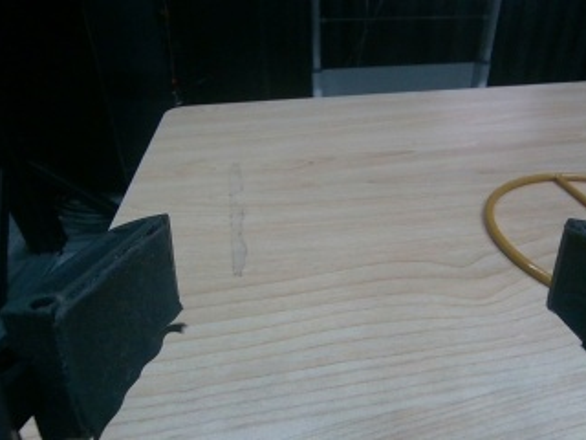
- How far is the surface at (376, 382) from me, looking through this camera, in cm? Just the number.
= 15.5
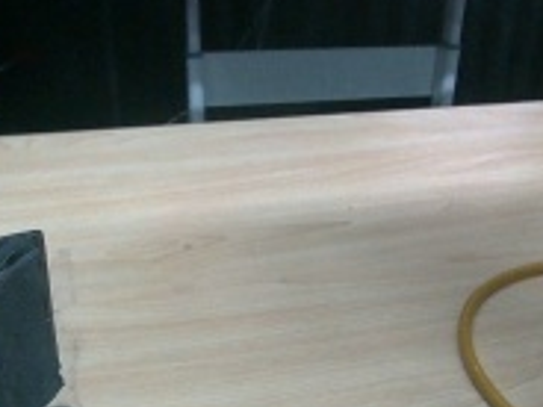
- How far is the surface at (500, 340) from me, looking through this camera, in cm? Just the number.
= 26.9
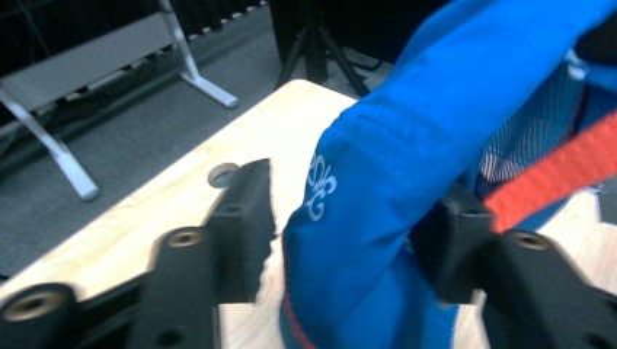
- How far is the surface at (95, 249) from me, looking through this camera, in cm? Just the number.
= 39.9
